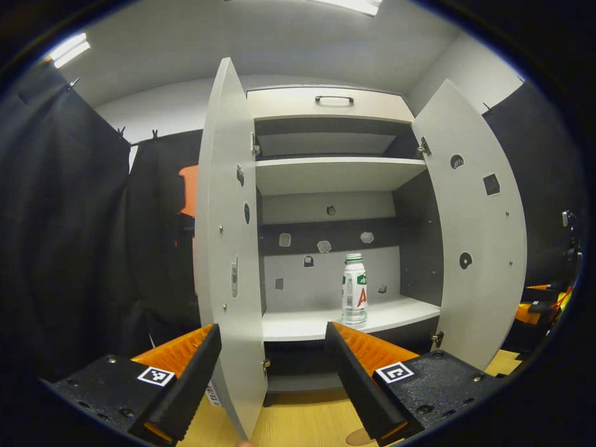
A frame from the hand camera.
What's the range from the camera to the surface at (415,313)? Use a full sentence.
The z-distance from the camera to the surface at (415,313) is 0.445 meters.
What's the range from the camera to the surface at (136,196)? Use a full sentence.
The z-distance from the camera to the surface at (136,196) is 0.773 meters.
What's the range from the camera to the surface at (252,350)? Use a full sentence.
The z-distance from the camera to the surface at (252,350) is 0.285 meters.
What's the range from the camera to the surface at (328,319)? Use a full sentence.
The z-distance from the camera to the surface at (328,319) is 0.509 meters.
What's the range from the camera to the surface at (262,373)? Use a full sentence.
The z-distance from the camera to the surface at (262,373) is 0.333 meters.
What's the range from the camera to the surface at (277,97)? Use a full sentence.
The z-distance from the camera to the surface at (277,97) is 0.516 meters.
